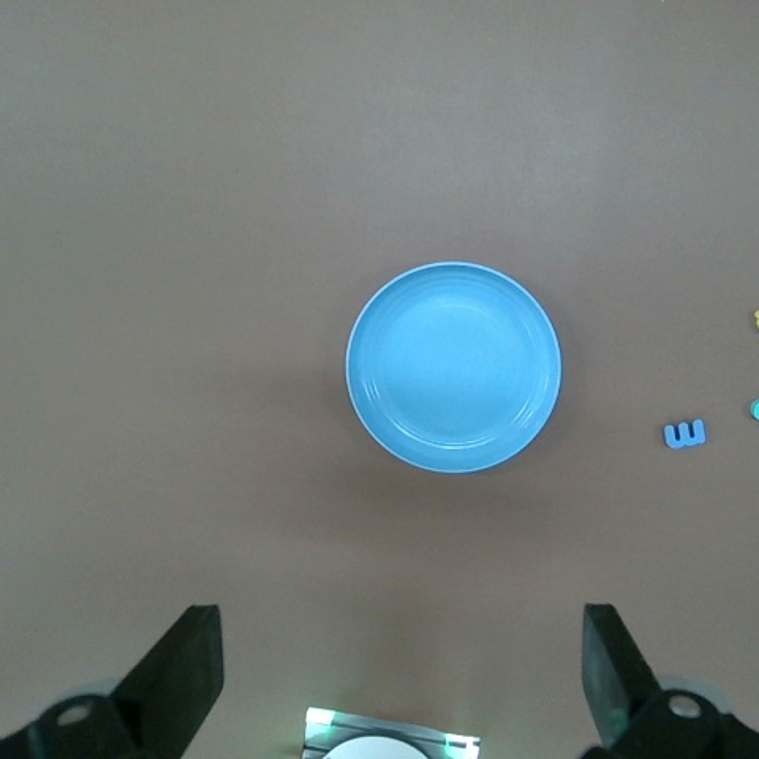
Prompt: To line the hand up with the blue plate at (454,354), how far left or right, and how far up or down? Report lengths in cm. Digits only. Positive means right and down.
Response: [2.1, -5.5]

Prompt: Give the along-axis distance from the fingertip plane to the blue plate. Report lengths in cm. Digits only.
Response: 42.4

